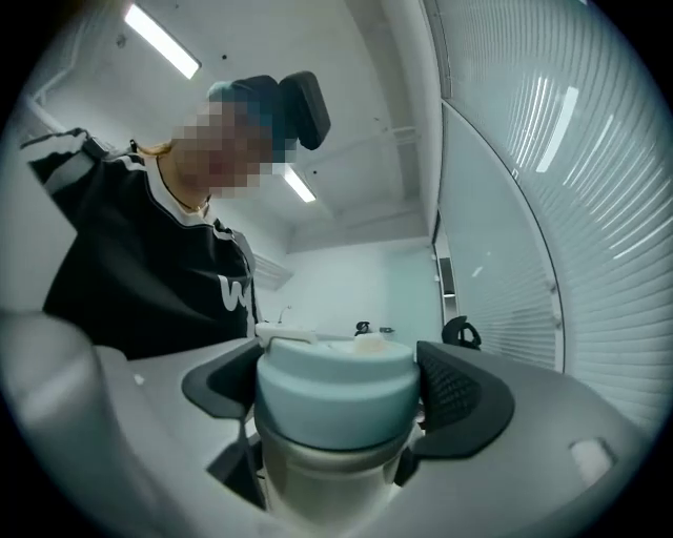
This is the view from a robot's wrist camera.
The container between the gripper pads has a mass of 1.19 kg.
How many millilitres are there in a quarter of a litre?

There are 250 millilitres in a quarter of a litre.

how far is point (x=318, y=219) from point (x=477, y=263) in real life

~10.8 feet

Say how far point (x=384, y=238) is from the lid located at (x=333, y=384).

~9.5 feet

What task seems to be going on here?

A gripper seems to be grasping or handling a rounded container.

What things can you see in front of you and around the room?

I can see a rounded container with a pale blue top between two dark gripper pads, a person in a dark top, ceiling lights, and ribbed translucent panels.

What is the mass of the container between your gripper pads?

1.19 kg

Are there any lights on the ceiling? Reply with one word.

Yes

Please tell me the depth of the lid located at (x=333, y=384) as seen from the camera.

~0.2 feet

